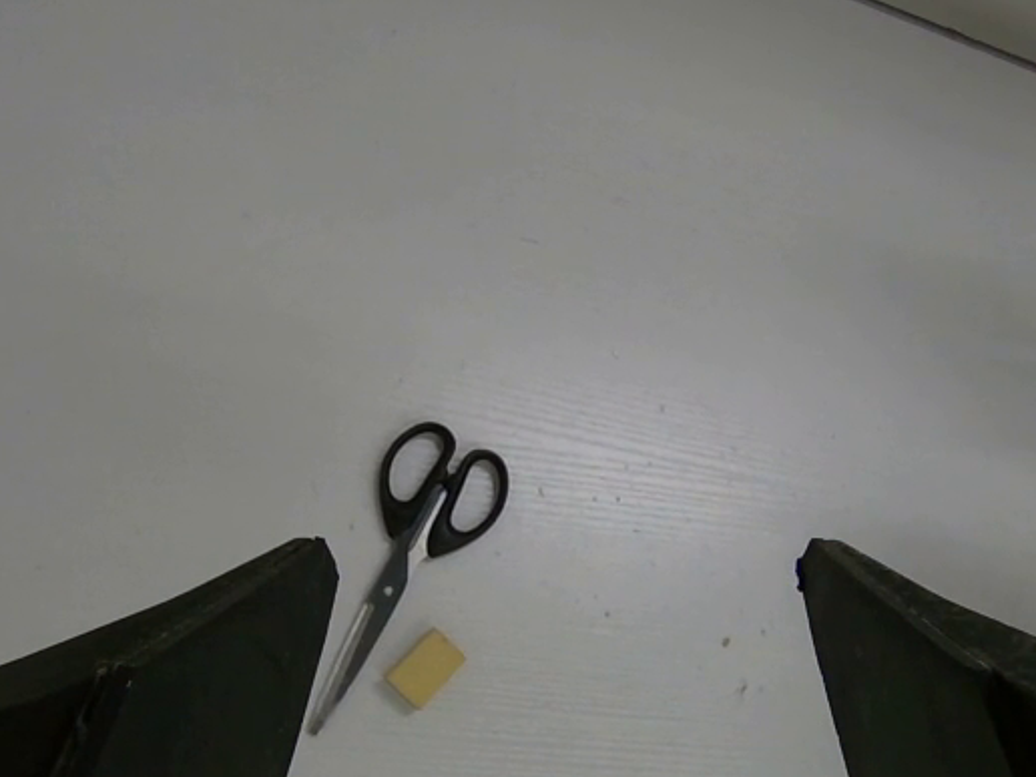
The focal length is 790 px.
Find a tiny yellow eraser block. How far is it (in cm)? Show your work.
Position in the image: (434, 659)
Opposite edges: (401, 693), (452, 642)
Apparent size = √((452 - 401)² + (693 - 642)²) = 72 px
True size ≈ 3.3 cm
Distance = focal length × true size / apparent size = 790 × 3.3 / 72 = 36.2 cm
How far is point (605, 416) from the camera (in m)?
0.442
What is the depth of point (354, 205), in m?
0.423
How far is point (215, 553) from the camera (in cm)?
36.0
